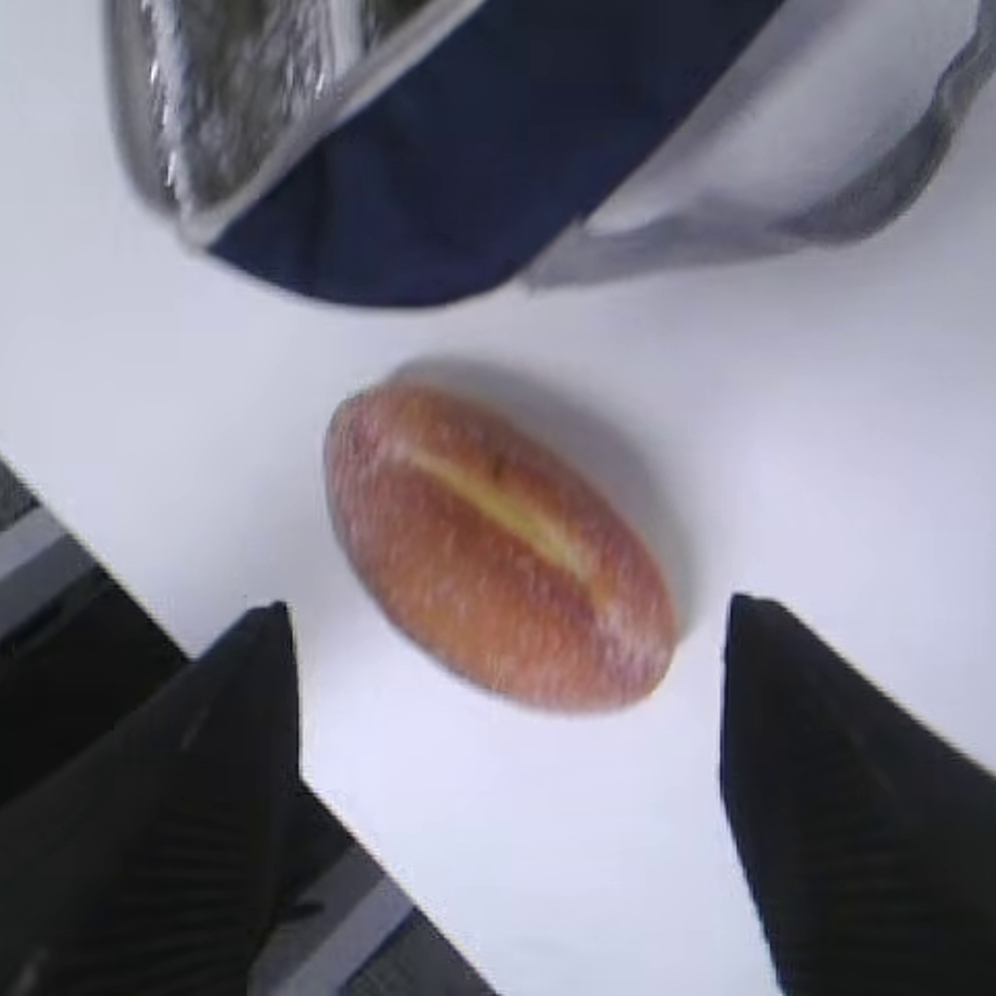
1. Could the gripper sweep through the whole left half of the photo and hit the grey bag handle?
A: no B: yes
A
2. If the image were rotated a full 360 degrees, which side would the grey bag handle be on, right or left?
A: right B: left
A
